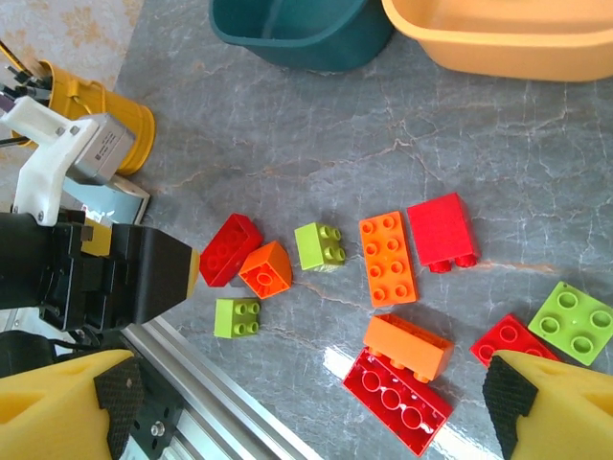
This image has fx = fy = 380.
Suppose someone rolled the lime green brick at pixel (x=573, y=321) directly at the orange lego at pixel (x=393, y=285). Would it head toward the left or right of the photo?
(a) left
(b) right
-> a
If the picture were rotated 90 degrees clockwise, would the lime green brick at pixel (x=573, y=321) appear below or above the red lego at pixel (x=443, y=237)?
(a) below
(b) above
-> a
Which direction in the picture, right or left, would the red lego at pixel (x=443, y=237) travel if it were pushed directly away from the gripper?
(a) right
(b) left
-> a
If y grows downward from the top of the photo, does the red lego at pixel (x=443, y=237) have a smaller y than the lime green brick at pixel (x=573, y=321)?
(a) yes
(b) no
-> a
